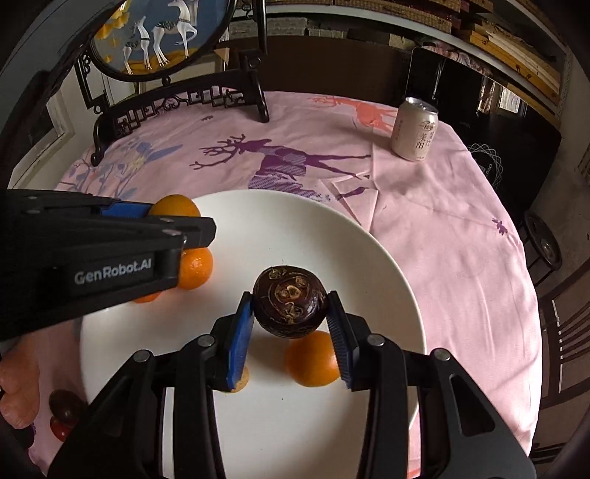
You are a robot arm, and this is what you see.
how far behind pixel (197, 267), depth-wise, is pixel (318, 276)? 23 millimetres.
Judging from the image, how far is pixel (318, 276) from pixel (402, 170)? 211 millimetres.
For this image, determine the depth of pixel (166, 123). 388 millimetres.
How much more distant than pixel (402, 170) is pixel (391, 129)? 83 millimetres.
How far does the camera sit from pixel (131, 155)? 315 millimetres.
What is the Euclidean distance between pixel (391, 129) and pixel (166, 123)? 461 millimetres.
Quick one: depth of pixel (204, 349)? 72 millimetres.
